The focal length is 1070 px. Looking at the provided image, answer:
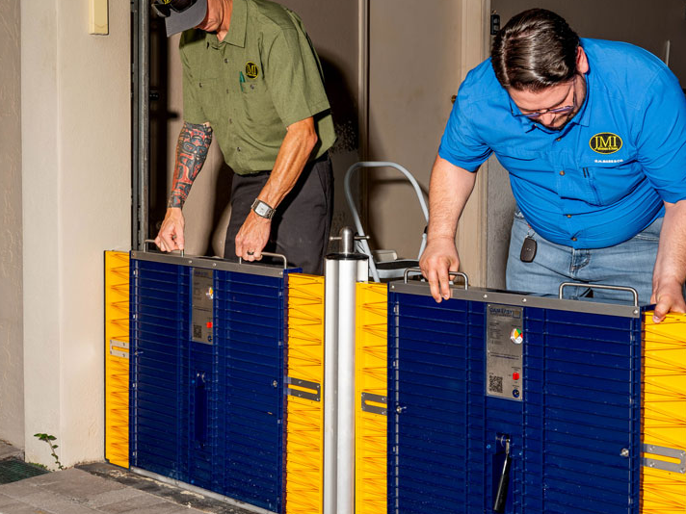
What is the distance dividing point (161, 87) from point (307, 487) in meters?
2.05

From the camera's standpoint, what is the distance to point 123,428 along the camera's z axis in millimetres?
3628

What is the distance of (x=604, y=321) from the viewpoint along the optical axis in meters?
2.30

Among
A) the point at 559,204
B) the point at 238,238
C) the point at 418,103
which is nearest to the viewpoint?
the point at 559,204

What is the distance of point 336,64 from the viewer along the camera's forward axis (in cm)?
525

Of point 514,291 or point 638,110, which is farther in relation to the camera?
point 514,291

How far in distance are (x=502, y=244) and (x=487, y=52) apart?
1110 mm

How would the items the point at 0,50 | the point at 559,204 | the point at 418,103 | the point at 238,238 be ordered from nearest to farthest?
the point at 559,204 < the point at 238,238 < the point at 0,50 < the point at 418,103

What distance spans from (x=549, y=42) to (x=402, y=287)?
2.55ft

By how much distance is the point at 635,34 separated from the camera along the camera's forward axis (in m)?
7.53

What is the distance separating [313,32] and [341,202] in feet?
2.82

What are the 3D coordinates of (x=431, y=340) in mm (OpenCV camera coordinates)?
(220, 207, 2658)

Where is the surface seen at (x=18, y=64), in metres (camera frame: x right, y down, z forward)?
(-1.12, -0.67, 3.70)

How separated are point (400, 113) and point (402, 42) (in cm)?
38

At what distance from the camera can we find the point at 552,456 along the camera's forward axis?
2.42m

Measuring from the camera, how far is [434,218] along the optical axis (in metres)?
2.71

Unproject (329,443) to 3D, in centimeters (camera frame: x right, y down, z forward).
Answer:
(-4, 51, 292)

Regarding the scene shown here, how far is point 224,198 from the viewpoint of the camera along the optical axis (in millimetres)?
4674

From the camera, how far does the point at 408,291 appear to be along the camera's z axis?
2.70 metres

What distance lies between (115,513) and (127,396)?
20.1 inches

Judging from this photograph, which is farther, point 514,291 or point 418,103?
point 418,103

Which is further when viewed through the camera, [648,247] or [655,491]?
[648,247]

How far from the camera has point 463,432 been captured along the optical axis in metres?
2.61
